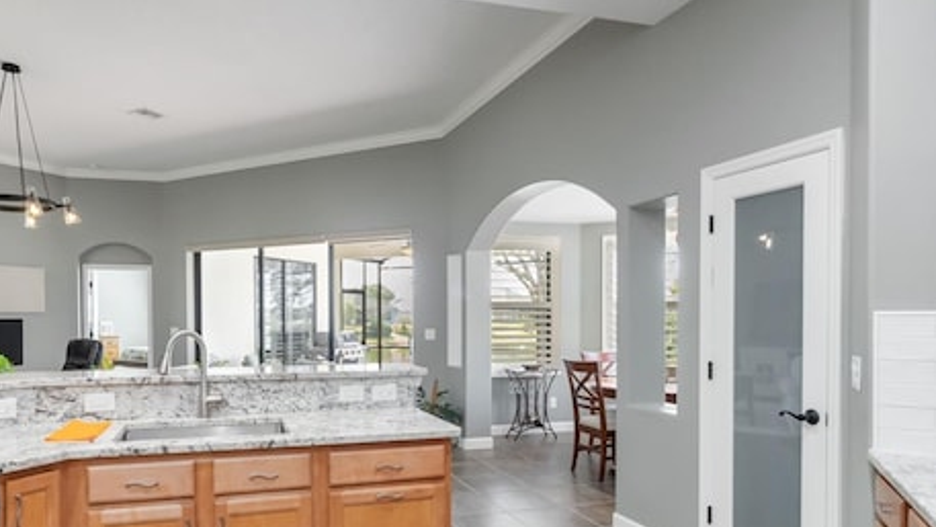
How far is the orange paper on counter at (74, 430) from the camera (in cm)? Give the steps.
Edges: (45, 439), (111, 422)
Actual span ≈ 27.1 cm
Span in pixels = √((111 - 45)² + (439 - 422)²) = 68 px
Focal length ≈ 610 px
Distance = focal length × actual span / span in pixels = 610 × 27.1 / 68 = 243.1 cm
